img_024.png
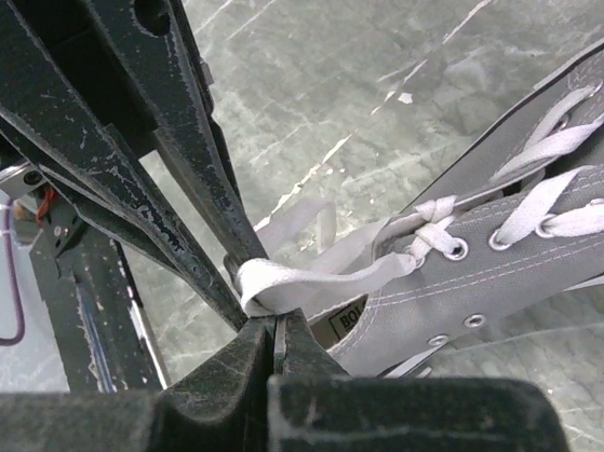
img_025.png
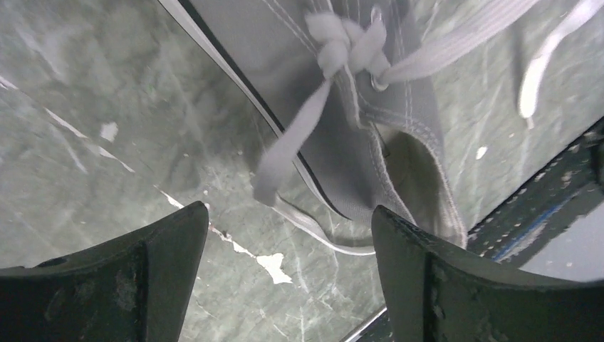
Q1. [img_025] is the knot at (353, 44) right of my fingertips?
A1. yes

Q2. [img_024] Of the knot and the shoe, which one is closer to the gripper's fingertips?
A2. the knot

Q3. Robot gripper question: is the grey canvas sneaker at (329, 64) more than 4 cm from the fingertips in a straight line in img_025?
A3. yes

